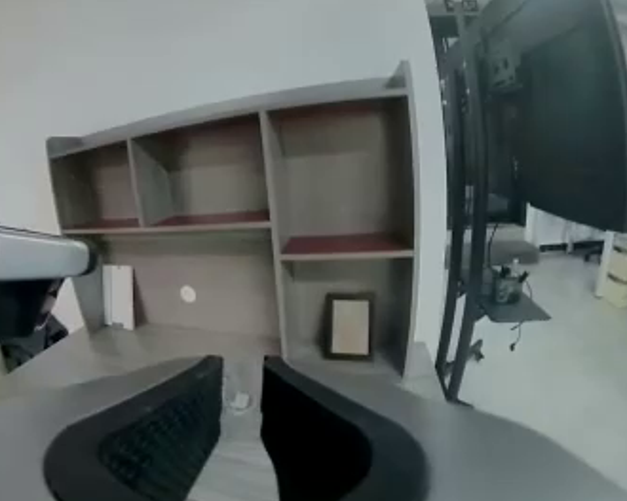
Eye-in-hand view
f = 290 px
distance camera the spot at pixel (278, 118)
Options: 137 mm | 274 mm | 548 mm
548 mm

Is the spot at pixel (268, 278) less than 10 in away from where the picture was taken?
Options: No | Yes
No

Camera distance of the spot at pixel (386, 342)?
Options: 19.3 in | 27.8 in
27.8 in

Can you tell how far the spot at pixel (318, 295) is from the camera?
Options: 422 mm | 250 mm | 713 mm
713 mm

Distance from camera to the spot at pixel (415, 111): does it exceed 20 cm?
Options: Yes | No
Yes

